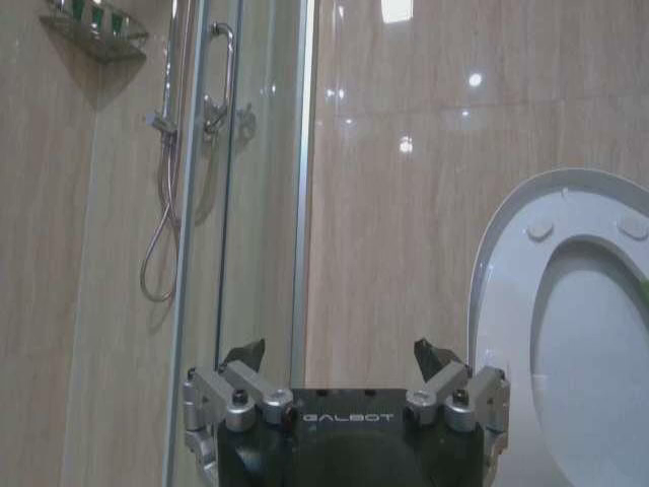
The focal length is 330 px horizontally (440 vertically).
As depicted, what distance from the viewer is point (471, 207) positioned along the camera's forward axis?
0.87 metres

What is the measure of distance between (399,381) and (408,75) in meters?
0.64

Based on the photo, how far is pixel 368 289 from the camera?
36.03 inches

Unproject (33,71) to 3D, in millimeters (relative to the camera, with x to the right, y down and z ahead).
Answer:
(-917, -413, 1027)

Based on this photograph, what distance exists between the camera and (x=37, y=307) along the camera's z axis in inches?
41.15

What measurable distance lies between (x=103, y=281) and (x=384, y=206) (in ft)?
3.23

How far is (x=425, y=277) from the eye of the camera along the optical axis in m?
0.87

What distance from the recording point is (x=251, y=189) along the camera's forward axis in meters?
0.69

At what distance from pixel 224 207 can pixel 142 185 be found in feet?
2.36

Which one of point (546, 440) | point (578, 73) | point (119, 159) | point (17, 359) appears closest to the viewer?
point (546, 440)

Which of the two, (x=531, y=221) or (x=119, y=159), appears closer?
(x=531, y=221)

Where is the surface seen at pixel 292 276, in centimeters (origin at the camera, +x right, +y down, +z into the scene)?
(-9.6, 6.2, 92.4)

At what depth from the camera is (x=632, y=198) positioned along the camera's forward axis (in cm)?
55.6

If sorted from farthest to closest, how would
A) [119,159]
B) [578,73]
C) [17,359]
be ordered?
1. [119,159]
2. [17,359]
3. [578,73]

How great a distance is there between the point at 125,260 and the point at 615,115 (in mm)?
1469

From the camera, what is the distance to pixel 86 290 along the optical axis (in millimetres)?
1157

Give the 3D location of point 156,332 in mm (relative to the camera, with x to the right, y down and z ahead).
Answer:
(-564, 212, 1086)

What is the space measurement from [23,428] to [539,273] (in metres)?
1.44

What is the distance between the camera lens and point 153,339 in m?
1.09

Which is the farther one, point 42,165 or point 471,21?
point 42,165

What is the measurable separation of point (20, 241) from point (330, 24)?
1.08 m

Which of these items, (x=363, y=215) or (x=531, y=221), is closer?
(x=531, y=221)

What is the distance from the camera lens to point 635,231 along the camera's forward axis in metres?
0.52
